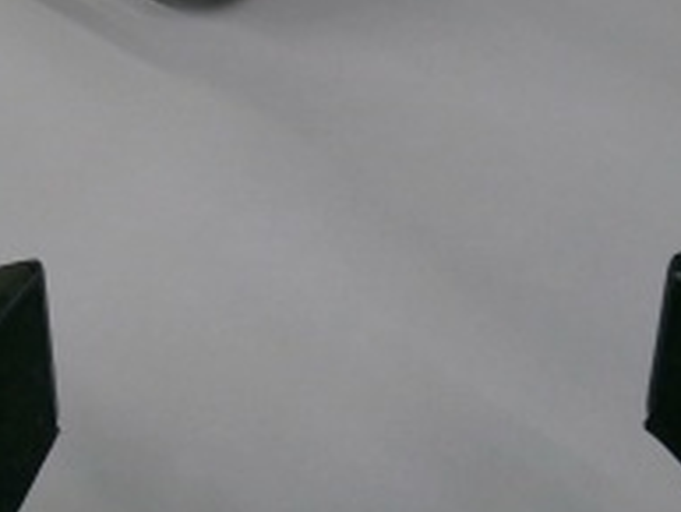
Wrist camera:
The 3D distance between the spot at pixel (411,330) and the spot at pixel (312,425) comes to 3.7 centimeters.
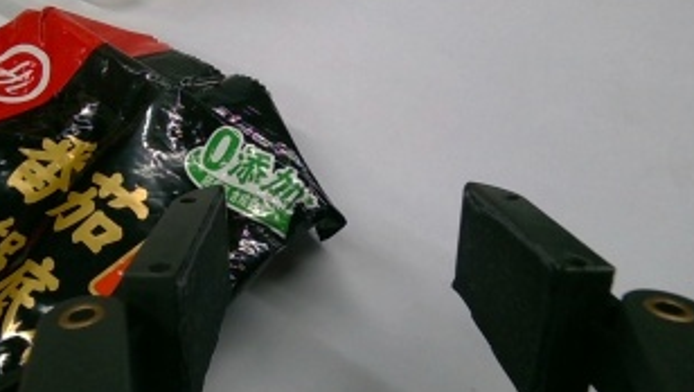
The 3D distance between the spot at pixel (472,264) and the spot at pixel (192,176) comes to 7.8 centimeters.
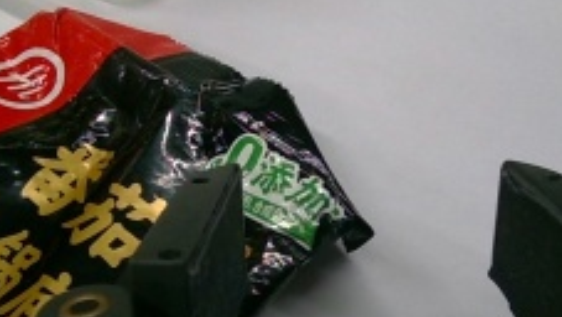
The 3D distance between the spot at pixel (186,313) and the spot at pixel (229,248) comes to 1.9 centimeters.
